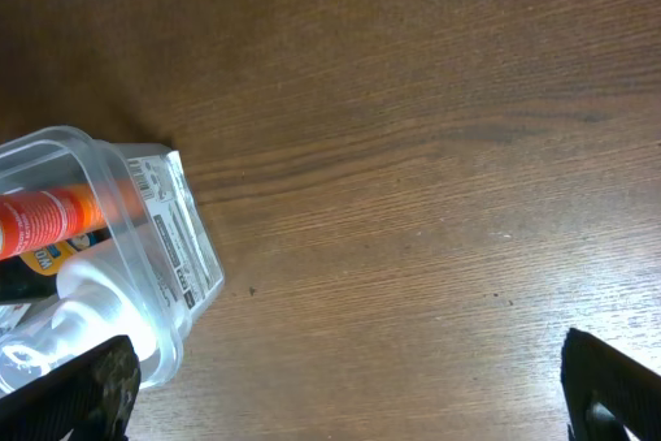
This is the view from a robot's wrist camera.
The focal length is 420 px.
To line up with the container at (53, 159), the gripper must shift left.
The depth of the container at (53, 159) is 21.0 centimetres.
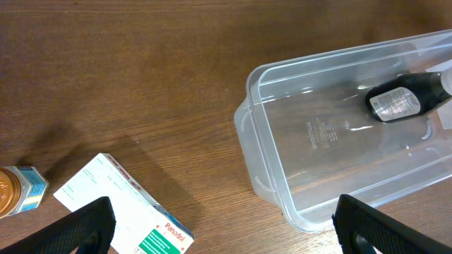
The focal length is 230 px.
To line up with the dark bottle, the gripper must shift right.
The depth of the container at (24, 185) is 18.3 centimetres.
